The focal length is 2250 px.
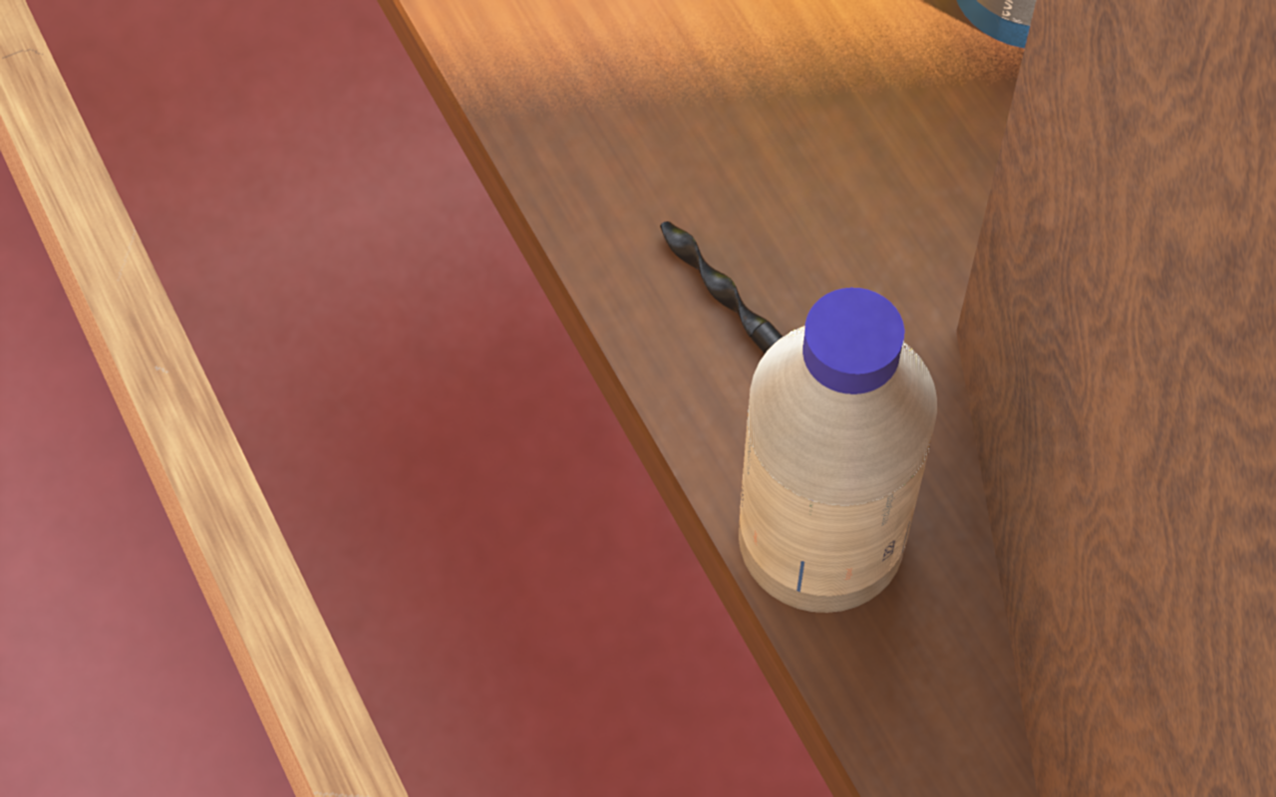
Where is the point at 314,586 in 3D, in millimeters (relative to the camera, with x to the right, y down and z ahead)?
(-257, 149, 1790)

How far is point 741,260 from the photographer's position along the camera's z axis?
86.5cm

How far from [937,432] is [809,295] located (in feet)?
0.243

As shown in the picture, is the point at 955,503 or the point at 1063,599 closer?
the point at 1063,599

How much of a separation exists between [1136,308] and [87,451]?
1.391 m

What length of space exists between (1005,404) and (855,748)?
0.128 metres

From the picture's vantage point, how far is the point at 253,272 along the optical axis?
75.88 inches

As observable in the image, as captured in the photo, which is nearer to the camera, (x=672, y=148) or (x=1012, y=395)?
(x=1012, y=395)

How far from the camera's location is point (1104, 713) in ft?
2.159

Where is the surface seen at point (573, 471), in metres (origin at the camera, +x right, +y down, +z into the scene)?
(-0.052, 0.060, 1.837)

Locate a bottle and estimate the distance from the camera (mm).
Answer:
[834,454], 699 mm

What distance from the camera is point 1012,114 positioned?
0.720m

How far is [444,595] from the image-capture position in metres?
1.786

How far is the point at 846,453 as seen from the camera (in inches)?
27.51

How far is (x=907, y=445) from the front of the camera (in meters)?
0.705

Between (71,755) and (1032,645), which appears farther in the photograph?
(71,755)

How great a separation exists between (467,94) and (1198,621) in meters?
0.444

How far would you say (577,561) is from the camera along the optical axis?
179.9 cm
